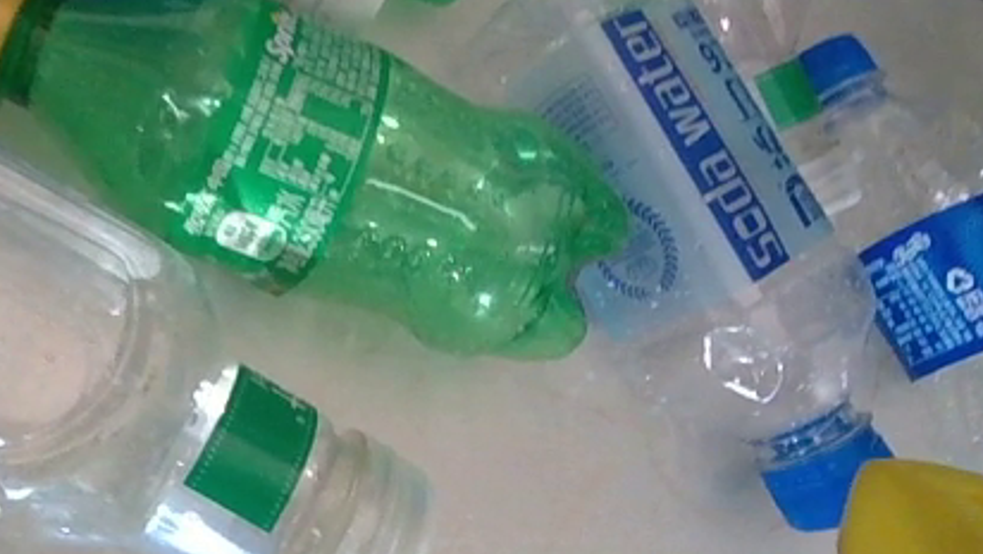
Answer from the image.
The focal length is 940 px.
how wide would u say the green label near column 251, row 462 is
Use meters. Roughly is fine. about 0.02 m
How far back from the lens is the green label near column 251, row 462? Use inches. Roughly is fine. about 7 in
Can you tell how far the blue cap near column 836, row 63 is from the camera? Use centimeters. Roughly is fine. about 31 cm
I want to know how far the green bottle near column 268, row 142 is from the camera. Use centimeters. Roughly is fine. about 19 cm
